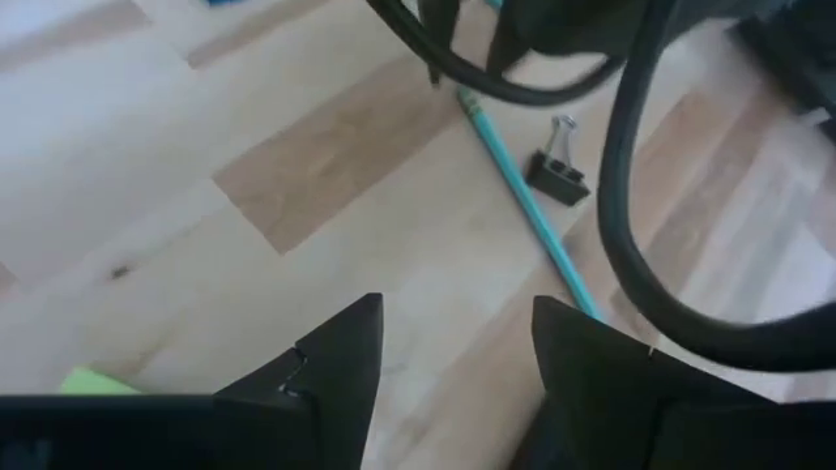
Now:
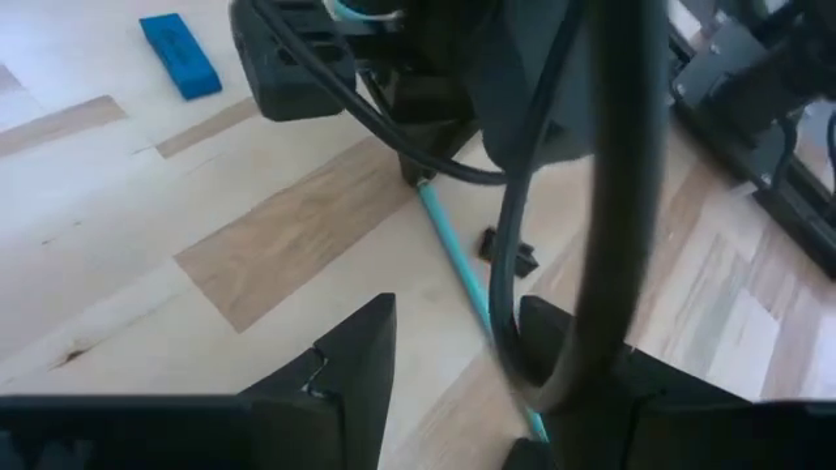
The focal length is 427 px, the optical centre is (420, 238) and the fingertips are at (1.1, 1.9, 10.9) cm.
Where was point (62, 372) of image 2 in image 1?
[109, 289]
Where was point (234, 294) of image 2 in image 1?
[274, 216]
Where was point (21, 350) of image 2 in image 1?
[69, 267]
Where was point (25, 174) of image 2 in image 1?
[51, 83]
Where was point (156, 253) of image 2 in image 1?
[192, 172]
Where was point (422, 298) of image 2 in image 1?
[467, 225]
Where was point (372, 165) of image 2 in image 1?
[414, 81]
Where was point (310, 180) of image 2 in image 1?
[345, 98]
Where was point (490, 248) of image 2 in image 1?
[540, 173]
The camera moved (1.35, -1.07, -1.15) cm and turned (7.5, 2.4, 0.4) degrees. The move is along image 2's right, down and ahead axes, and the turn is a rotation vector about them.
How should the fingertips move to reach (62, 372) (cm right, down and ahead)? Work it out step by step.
Same point in image 1: (109, 289)
Lens distortion: small
With the camera's turn undone = (109, 289) rotated by (-7.5, -2.4, -0.4) degrees = (73, 352)
Parallax in y = 352 - 372 = -20 px
Pixels from centre = 352 - 238 = 114 px
Depth = (focal length * move down - pixels from centre * move ahead) / parallax = (427 * (-1.07) - 114 * (-1.15)) / (-20) = (-456.89 - (-131.1)) / (-20) = -325.79 / (-20) = 16.3 cm
Right of the camera ~ -13.9 cm
Down from the camera ~ 5.2 cm
From the fingertips = (right, down, depth) - fingertips = (-13.9, 5.2, 16.3) - (1.1, 1.9, 10.9) = (-15.0, 3.3, 5.4) cm
Between the fingers? no
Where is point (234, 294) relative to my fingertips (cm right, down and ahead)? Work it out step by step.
Same point in image 1: (274, 216)
Lens distortion: small
With the camera's turn undone = (274, 216) rotated by (-7.5, -2.4, -0.4) degrees = (253, 273)
Parallax in y = 273 - 294 = -21 px
Pixels from centre = 273 - 238 = 35 px
Depth = (focal length * move down - pixels from centre * move ahead) / parallax = (427 * (-1.07) - 35 * (-1.15)) / (-21) = (-456.89 - (-40.25)) / (-21) = -416.64 / (-21) = 19.8 cm
Right of the camera = (x - centre x) * depth / focal length = (234 - 420) * 19.8 / 427 = -8.6 cm
Down from the camera = (y - centre y) * depth / focal length = (294 - 238) * 19.8 / 427 = 2.6 cm
From the fingertips = (right, down, depth) - fingertips = (-8.6, 2.6, 19.8) - (1.1, 1.9, 10.9) = (-9.7, 0.7, 8.9) cm
Between the fingers? no
